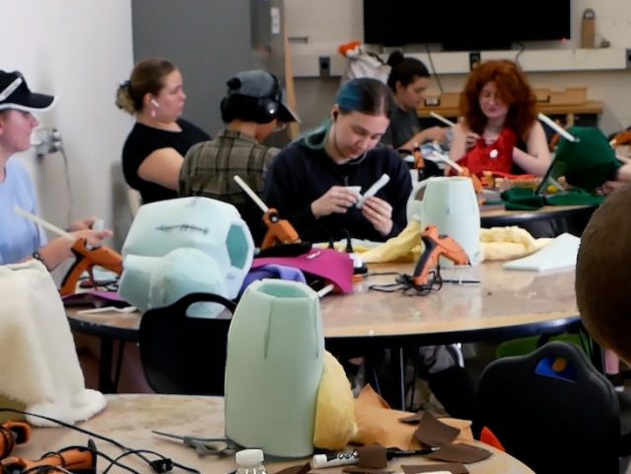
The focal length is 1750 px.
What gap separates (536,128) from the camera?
807 cm

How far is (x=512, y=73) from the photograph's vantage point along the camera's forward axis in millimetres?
8068

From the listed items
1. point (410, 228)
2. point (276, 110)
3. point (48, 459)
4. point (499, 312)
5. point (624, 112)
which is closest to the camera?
point (48, 459)

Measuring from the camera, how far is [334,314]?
12.7ft

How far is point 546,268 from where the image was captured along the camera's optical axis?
14.9ft

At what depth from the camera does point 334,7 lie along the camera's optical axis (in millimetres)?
12934

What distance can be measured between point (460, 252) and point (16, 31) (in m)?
2.61

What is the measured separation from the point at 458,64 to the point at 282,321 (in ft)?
33.7

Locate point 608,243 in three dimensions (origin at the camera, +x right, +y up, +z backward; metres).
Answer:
(0.19, 0.00, -1.16)

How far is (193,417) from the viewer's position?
279cm

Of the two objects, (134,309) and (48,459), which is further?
(134,309)

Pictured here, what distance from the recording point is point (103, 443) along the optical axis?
2.59 meters

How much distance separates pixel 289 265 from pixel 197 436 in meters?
1.65

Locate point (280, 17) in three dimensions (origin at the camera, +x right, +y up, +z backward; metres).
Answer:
(-0.23, 1.45, -11.57)

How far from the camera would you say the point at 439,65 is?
12.6 m

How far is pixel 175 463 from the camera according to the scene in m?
2.45

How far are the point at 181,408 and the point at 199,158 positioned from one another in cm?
340

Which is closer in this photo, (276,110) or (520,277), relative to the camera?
(520,277)

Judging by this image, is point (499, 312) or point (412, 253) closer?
point (499, 312)

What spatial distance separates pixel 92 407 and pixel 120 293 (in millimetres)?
1110

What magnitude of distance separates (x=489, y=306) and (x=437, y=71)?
28.9 feet

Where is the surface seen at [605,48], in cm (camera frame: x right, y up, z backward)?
(205, 133, -1236)

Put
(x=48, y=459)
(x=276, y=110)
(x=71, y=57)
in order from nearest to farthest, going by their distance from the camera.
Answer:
(x=48, y=459), (x=276, y=110), (x=71, y=57)
